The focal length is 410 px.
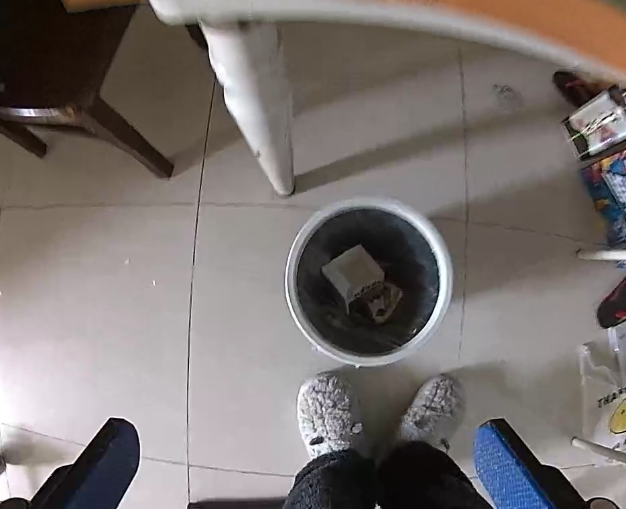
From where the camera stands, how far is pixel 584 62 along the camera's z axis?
0.564 feet

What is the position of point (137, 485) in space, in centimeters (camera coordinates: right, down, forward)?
(-41.6, 53.2, 78.8)

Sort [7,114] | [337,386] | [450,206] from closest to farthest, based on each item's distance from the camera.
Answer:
[7,114] → [337,386] → [450,206]

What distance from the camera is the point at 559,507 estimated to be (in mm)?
64

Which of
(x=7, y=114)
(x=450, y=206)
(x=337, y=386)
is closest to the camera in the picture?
(x=7, y=114)

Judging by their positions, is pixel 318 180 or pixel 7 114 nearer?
pixel 7 114

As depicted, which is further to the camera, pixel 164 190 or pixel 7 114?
pixel 164 190

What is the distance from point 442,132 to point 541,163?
10.26 inches

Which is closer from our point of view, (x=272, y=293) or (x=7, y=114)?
(x=7, y=114)

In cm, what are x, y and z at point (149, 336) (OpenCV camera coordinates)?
(-35.3, 17.1, 82.6)

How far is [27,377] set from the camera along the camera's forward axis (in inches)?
32.02

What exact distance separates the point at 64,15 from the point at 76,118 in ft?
0.64

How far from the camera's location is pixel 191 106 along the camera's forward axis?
2.892 ft

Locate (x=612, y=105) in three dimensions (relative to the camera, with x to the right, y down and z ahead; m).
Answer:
(0.644, -0.345, 0.674)

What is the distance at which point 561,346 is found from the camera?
826 millimetres

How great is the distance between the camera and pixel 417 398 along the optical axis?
2.564 ft

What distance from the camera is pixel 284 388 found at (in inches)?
32.12

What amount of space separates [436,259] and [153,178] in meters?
0.63

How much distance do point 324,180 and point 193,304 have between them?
38.0cm

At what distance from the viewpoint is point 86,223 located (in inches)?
33.58

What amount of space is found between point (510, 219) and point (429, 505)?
633 mm

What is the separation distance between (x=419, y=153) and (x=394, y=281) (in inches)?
12.37

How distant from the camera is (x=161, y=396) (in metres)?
0.81
